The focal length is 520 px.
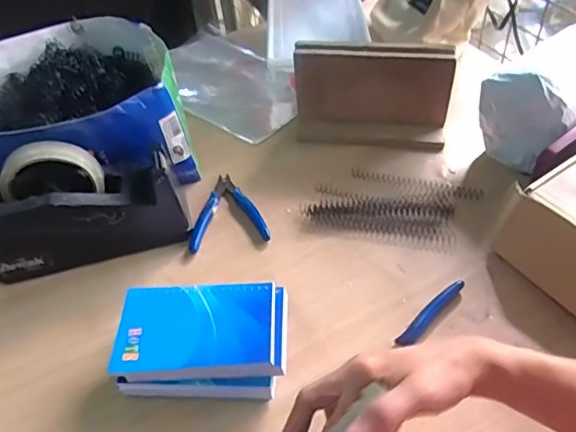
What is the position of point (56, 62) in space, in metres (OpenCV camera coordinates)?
(-0.284, -0.189, 0.659)

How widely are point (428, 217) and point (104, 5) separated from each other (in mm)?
2269

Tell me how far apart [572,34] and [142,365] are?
0.71 m

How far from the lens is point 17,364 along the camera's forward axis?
1.662ft

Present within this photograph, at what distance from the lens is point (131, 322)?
473mm

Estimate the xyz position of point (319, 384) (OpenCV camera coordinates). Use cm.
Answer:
(2.4, 12.4, 37.9)

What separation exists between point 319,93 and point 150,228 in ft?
0.94

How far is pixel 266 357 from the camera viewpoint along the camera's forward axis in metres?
0.43

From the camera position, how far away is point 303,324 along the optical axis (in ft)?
1.72

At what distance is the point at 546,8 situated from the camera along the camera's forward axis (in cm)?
75.6

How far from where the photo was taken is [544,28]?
0.77 meters

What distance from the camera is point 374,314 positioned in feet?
1.71

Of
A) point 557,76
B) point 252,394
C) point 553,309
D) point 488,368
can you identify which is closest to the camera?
point 488,368

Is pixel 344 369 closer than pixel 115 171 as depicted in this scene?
Yes

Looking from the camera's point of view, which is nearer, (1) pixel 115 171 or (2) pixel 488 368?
(2) pixel 488 368

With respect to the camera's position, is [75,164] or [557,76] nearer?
[75,164]

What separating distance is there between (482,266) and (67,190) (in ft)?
1.46

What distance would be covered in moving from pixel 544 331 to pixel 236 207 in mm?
369

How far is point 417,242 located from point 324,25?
0.47 m

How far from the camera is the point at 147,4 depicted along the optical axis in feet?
8.26

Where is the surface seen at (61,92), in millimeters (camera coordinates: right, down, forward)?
(-264, -145, 627)

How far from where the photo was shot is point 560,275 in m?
0.50

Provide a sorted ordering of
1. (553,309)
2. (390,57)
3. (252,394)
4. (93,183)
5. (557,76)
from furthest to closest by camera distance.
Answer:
(557,76), (390,57), (93,183), (553,309), (252,394)
